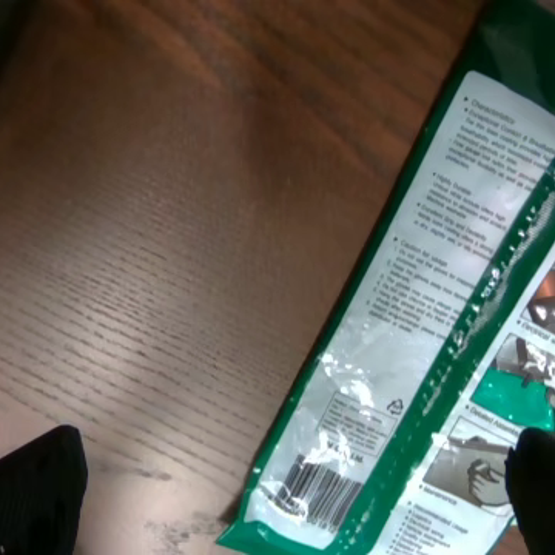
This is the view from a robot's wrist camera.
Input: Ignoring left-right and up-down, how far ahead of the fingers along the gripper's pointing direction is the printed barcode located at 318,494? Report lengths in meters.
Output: That'd be 0.107 meters.
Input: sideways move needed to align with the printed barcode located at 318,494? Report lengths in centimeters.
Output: Maybe 1.3 centimeters right.
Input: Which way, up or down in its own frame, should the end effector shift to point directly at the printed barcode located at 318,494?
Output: Move the gripper down.
